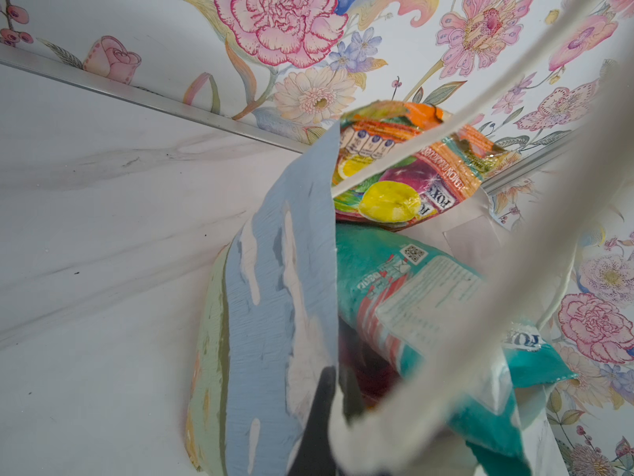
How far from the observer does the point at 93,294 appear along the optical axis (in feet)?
0.861

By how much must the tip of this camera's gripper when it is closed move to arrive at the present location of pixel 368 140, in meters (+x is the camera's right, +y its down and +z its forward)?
(0.018, -0.093, 0.032)

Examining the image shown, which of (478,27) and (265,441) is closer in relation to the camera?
(265,441)

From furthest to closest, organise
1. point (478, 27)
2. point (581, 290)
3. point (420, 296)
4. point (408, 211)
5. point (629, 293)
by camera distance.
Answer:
point (581, 290), point (629, 293), point (478, 27), point (408, 211), point (420, 296)

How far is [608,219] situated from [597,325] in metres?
0.243

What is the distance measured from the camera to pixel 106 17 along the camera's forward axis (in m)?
0.310

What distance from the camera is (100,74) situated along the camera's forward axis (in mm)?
361

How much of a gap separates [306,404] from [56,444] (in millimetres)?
239

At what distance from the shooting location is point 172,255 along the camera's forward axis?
310 millimetres

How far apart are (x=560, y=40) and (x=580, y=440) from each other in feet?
2.775

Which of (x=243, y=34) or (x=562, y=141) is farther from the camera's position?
(x=562, y=141)

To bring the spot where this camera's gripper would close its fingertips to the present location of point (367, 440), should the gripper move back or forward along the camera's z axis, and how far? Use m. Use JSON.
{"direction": "back", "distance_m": 0.030}

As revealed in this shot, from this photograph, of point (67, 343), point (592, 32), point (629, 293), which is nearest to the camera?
point (67, 343)

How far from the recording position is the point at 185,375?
10.89 inches

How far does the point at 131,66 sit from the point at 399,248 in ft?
1.348

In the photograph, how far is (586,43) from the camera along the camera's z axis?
42.7 centimetres

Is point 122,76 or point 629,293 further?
point 629,293

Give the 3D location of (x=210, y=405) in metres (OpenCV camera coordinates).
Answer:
(-0.074, 0.109, 0.196)

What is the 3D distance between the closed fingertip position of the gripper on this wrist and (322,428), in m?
0.027

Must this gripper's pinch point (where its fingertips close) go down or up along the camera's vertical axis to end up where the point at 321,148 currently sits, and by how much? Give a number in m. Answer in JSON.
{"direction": "up", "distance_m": 0.085}

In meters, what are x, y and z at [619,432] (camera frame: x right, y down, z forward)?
(0.697, 0.417, 0.568)

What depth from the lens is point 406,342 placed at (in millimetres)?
116

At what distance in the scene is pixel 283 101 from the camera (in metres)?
0.442

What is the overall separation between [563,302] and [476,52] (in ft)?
2.109

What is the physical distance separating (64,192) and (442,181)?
0.347 m

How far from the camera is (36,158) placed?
0.278 m

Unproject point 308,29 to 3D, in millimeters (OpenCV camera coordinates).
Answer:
(-10, -262, 354)
